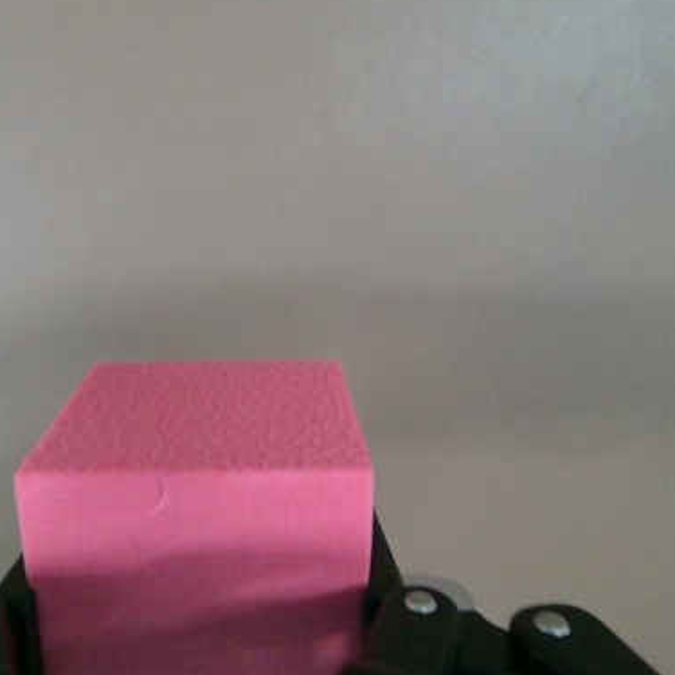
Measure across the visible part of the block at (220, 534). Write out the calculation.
Physical span ≈ 6.1 cm
Edges: (20, 534), (369, 534)
Span in the image = 369 − 20 = 349 px
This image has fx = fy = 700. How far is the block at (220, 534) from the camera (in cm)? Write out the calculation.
Distance = focal length × physical span ÷ span in the image = 700 × 6.1 ÷ 349 = 12.2 cm
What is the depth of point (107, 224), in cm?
28.6
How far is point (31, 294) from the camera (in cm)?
29.3
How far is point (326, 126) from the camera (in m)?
0.271
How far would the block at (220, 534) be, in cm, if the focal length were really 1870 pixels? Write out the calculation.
Distance = focal length × physical span ÷ span in the image = 1870 × 6.1 ÷ 349 = 32.7 cm
